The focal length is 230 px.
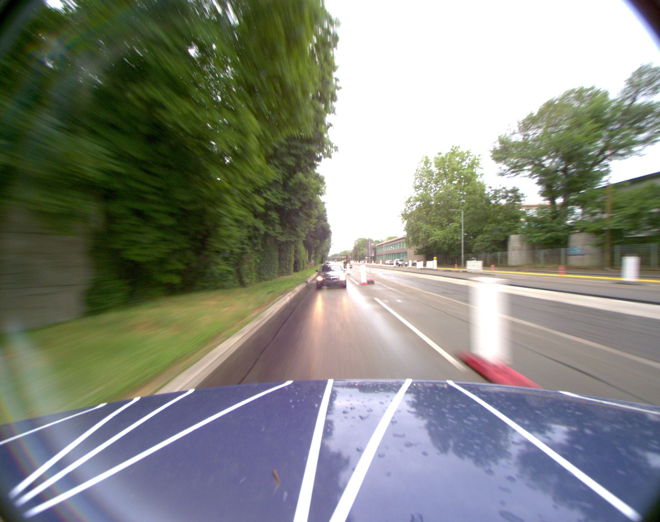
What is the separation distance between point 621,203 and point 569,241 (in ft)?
18.2

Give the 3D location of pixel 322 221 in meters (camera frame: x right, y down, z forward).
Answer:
(-1.78, -8.09, 44.97)

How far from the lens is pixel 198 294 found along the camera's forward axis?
1181 cm

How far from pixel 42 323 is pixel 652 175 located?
161ft

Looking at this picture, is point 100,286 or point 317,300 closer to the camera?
point 100,286

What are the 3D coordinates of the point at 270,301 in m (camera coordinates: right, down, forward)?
(-2.21, 1.39, 8.48)

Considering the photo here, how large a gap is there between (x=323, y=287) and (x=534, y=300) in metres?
9.33

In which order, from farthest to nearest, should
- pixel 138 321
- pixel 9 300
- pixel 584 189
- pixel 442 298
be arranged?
pixel 584 189, pixel 442 298, pixel 9 300, pixel 138 321

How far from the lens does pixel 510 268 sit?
34.0 m

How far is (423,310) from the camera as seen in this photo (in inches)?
311

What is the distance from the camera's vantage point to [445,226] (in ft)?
185

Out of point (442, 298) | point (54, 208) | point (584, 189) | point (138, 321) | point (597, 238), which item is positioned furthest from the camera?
point (584, 189)

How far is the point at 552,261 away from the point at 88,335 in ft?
138

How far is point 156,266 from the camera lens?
8659 mm

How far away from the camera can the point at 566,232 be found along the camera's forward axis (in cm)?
2727

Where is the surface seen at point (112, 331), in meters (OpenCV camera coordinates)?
(-4.59, 1.43, 4.86)

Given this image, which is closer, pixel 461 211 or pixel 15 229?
pixel 15 229

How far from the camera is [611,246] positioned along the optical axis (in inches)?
873

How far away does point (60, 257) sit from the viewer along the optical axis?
6.76 m

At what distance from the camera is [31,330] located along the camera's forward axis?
21.0ft

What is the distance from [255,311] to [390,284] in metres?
11.5

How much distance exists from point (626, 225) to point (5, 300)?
123ft

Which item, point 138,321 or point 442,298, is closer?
point 138,321
